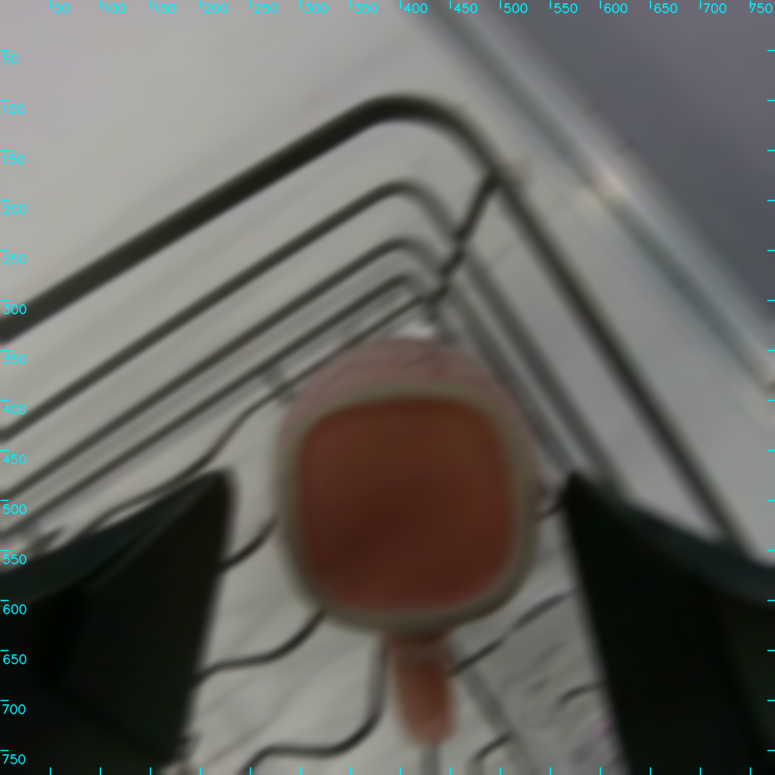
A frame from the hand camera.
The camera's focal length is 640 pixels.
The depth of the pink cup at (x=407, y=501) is 0.13 metres.
